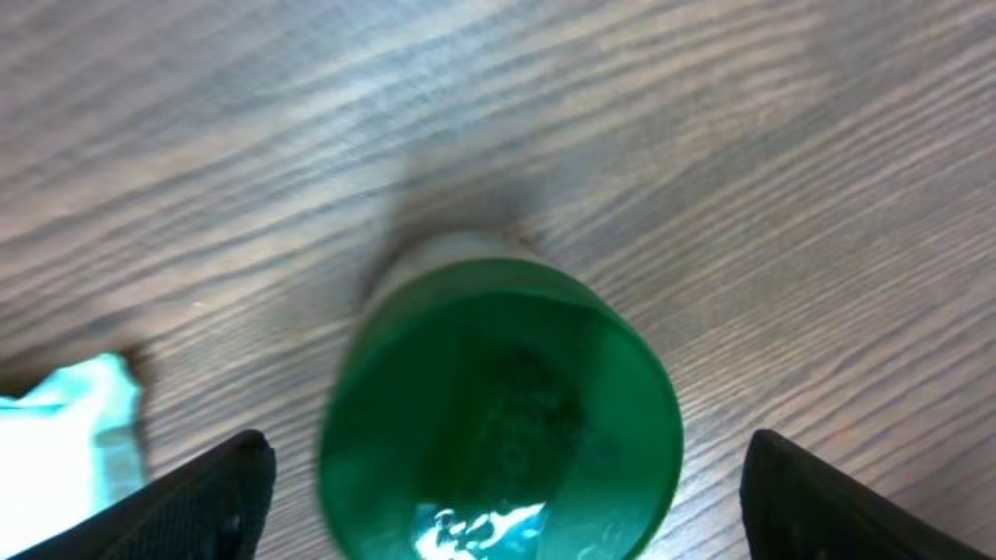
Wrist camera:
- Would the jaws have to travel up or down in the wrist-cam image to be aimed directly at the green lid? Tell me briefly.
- Looks like up.
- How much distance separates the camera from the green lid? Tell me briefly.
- Maybe 84 mm.
